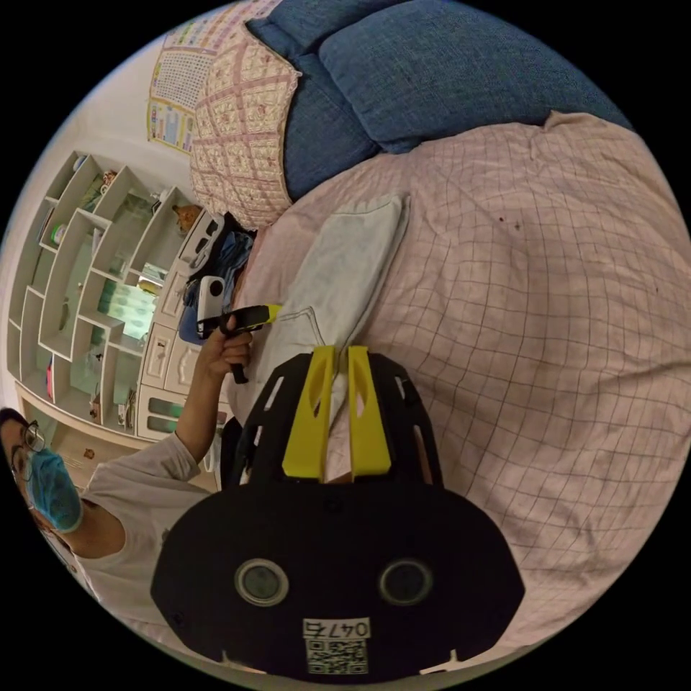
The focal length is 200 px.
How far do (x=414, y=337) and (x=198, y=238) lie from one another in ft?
8.342

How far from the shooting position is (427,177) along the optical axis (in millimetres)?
314

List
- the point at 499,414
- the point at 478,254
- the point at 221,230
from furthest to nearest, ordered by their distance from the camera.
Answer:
the point at 221,230 > the point at 478,254 > the point at 499,414

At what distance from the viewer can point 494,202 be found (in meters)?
0.209

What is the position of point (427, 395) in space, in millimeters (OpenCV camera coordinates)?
(96, 51, 233)

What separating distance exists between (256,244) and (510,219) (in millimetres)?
1308

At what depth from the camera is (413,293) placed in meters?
0.286

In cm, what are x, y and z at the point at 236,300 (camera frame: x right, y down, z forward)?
(-70.8, -33.4, 115.1)

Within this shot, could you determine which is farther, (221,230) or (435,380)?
(221,230)

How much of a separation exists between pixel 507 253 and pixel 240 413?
0.819m

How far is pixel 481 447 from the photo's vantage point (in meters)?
0.174

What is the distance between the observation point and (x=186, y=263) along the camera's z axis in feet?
5.342

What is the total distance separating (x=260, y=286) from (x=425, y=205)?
0.745m

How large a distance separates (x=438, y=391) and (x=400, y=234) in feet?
0.907

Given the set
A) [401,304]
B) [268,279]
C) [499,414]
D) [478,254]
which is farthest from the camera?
[268,279]

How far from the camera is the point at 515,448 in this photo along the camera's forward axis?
15.0cm

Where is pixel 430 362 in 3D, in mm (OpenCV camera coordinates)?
(102, 11, 243)

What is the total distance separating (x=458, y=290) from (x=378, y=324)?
5.20 inches

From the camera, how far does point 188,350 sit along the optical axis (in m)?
1.925

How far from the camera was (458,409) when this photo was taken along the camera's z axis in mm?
203

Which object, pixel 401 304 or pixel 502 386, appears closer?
pixel 502 386

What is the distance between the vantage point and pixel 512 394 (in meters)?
0.167
